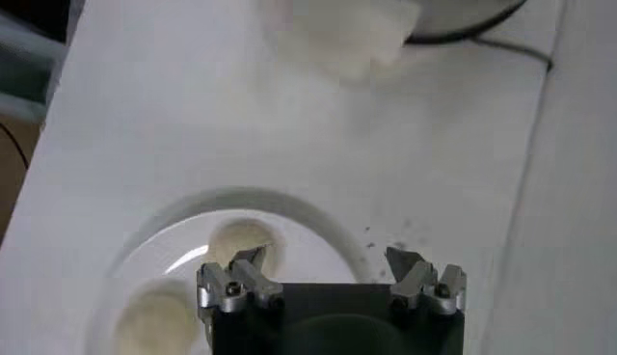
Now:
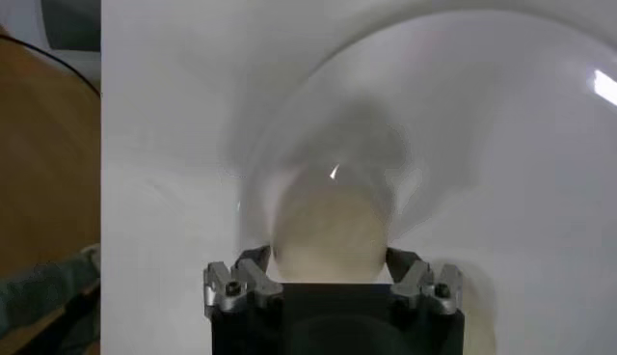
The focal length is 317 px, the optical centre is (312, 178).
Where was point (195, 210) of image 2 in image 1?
[66, 294]
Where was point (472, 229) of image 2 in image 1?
hidden
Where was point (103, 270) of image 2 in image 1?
out of view
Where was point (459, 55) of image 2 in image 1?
[255, 229]
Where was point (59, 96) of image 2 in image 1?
out of view
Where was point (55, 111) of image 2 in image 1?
out of view
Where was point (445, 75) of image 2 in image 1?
[248, 237]
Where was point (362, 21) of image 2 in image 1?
[208, 194]
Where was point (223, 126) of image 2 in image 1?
[103, 240]
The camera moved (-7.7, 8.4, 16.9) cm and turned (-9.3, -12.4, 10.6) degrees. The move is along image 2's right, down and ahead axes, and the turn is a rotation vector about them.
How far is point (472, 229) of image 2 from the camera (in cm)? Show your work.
In image 1: hidden, so can't triangulate
Estimated depth ≈ 24.0 cm
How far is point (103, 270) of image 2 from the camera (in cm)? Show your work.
In image 1: out of view, so can't triangulate
Estimated depth ≈ 26.3 cm
